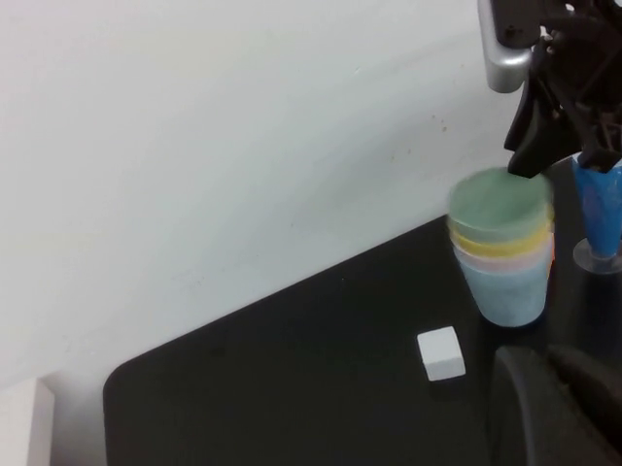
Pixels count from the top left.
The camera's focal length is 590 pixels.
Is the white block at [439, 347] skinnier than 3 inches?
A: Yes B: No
A
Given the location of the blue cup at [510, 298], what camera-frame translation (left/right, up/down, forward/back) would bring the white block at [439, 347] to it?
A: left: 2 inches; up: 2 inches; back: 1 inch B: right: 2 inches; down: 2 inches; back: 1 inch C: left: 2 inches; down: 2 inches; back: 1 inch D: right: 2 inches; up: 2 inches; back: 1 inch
D
